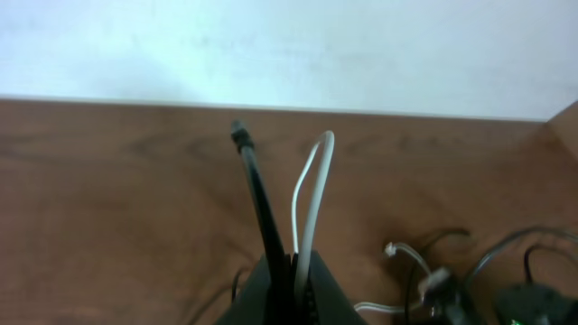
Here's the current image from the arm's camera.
Point [448, 111] is farther from the camera than point [95, 222] by 31.9 cm.
Point [542, 156] is farther from the camera than point [74, 232] by 38.0 cm.
Point [557, 57] is farther from the camera than point [179, 287] by 24.1 cm.
Relative to the camera, point [104, 250] sits at a depth of 39.7 cm.
